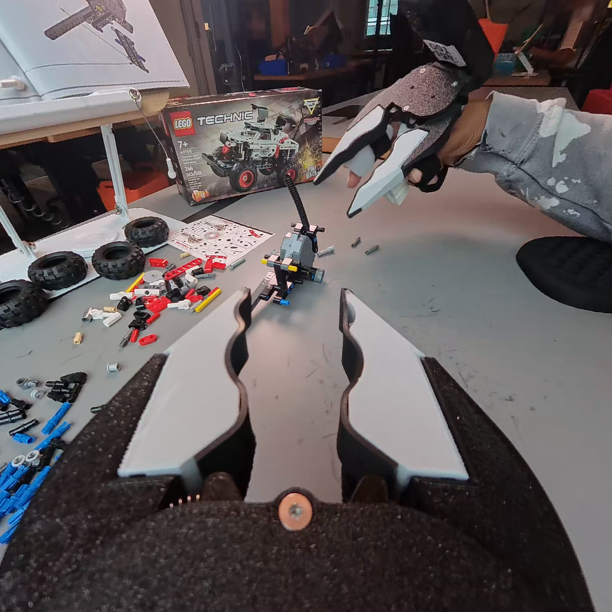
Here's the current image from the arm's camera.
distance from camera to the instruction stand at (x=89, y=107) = 31.9 centimeters.
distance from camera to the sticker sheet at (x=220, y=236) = 43.4 centimeters.
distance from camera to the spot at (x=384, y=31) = 423.8 centimeters.
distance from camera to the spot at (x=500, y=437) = 6.9 centimeters.
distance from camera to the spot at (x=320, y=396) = 22.5 centimeters.
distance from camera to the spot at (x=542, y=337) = 26.7 centimeters.
